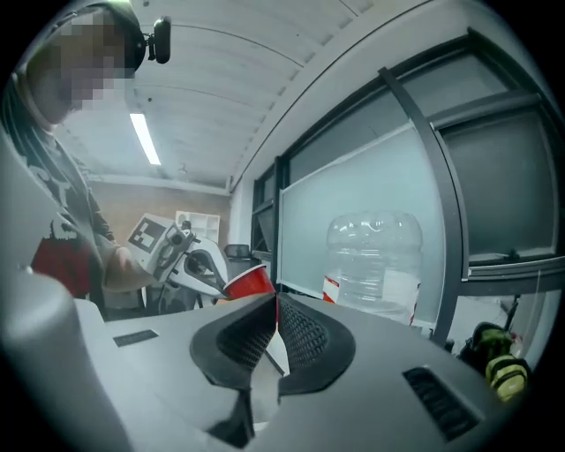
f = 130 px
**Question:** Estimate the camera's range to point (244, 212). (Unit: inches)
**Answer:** about 97.0 inches

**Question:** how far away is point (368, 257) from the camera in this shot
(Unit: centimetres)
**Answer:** about 22.9 centimetres

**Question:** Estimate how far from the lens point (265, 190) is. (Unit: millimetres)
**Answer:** about 2589 millimetres

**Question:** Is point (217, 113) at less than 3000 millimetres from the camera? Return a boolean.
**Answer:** true

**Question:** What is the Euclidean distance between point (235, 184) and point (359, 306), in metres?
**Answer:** about 3.177 metres

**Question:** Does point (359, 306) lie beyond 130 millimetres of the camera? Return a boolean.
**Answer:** true

